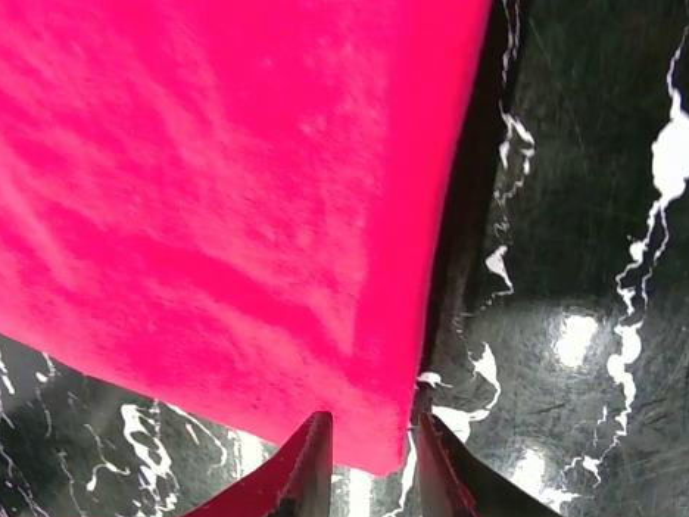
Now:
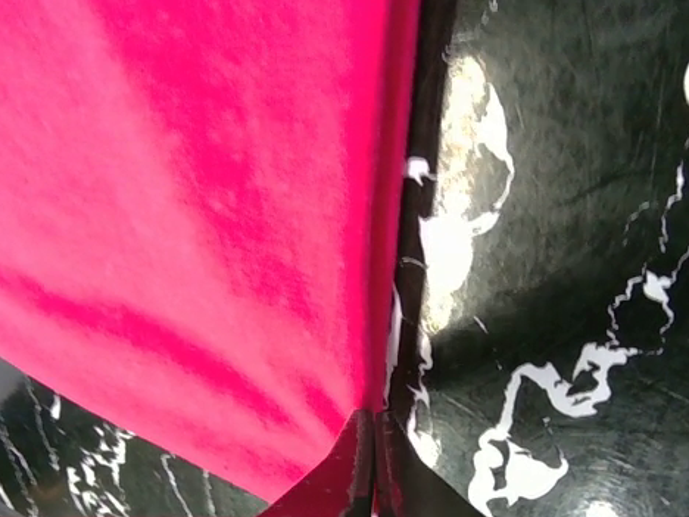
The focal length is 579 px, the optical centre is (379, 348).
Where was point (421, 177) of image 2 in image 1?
[435, 383]
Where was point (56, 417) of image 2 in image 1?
[91, 489]
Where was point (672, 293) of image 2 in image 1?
[600, 468]
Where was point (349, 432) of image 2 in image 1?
on the gripper
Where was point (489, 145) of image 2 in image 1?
[483, 374]
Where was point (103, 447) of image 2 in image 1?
[140, 514]
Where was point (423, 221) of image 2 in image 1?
[434, 408]
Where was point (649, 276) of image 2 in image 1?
[586, 457]
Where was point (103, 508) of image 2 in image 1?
out of view
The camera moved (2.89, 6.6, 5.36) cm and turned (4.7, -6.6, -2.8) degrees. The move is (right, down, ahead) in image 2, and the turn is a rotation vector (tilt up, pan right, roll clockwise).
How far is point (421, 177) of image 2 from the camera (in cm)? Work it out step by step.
In image 1: (435, 383)
Lens distortion: small
Corrected for the turn = (435, 383) rotated by (-4.7, 6.6, 2.8) degrees = (501, 437)
Shift in y = 437 - 177 = 260 px
Pixels from centre = 437 - 348 = 89 px
Depth = (focal length · move down - pixels from centre · move ahead) / shift = (579 · 6.6 - 89 · 5.36) / 260 = (3821.4 - 477.04) / 260 = 3344.36 / 260 = 12.9 cm
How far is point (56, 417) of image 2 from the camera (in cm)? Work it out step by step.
In image 1: (91, 489)
Lens distortion: small
Corrected for the turn = (91, 489) rotated by (-4.7, 6.6, 2.8) degrees = (157, 520)
Shift in y = 520 - 417 = 103 px
Pixels from centre = 520 - 348 = 172 px
Depth = (focal length · move down - pixels from centre · move ahead) / shift = (579 · 6.6 - 172 · 5.36) / 103 = (3821.4 - 921.92) / 103 = 2899.48 / 103 = 28.2 cm
